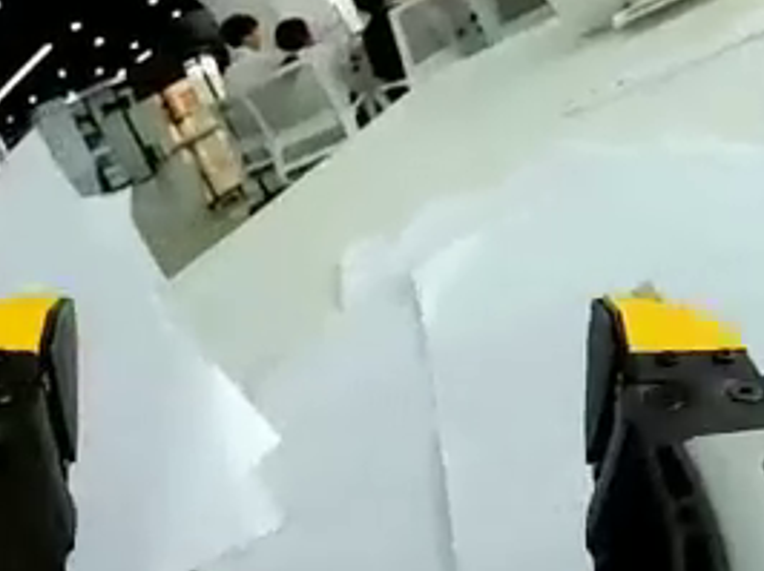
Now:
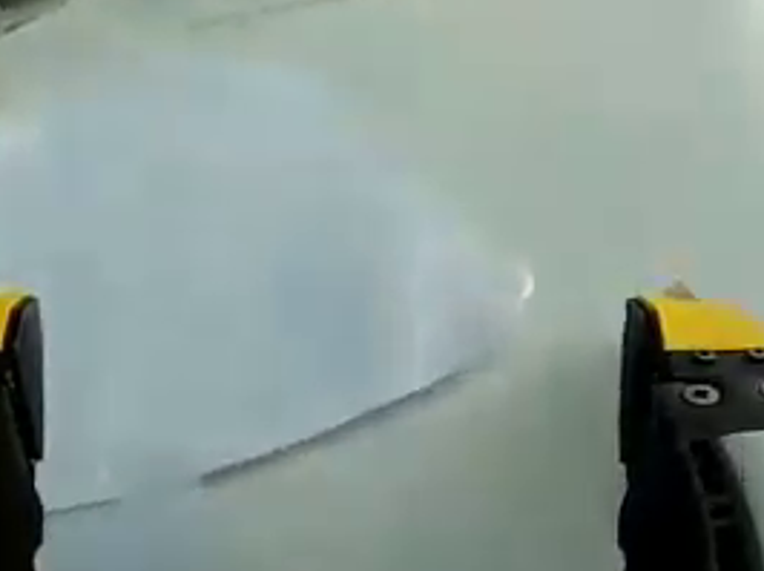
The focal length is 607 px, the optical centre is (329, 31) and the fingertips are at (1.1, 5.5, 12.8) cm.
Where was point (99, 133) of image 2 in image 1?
[550, 232]
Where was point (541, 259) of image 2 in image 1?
out of view
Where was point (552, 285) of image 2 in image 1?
out of view
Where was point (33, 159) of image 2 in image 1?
[486, 267]
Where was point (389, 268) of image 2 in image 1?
out of view
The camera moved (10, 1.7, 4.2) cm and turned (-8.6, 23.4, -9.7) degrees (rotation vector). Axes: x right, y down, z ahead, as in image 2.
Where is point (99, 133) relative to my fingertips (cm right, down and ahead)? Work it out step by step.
Match in image 1: (550, 232)
Lens distortion: too large to triangulate
Depth by eye ≈ 32.5 cm
Right of the camera ≈ -13.1 cm
Down from the camera ≈ 5.8 cm
Offset = (right, down, depth) - fingertips = (-13.1, 5.8, 32.5) - (1.1, 5.5, 12.8) = (-14.2, 0.3, 19.7) cm
Is that point where the fingertips would close? no
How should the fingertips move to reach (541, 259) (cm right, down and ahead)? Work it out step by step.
Match in image 1: out of view, so can't triangulate
Depth by eye ≈ 14.7 cm
Right of the camera ≈ 5.7 cm
Down from the camera ≈ 6.1 cm
Offset = (right, down, depth) - fingertips = (5.7, 6.1, 14.7) - (1.1, 5.5, 12.8) = (4.6, 0.6, 1.9) cm
Is that point where the fingertips would close? no
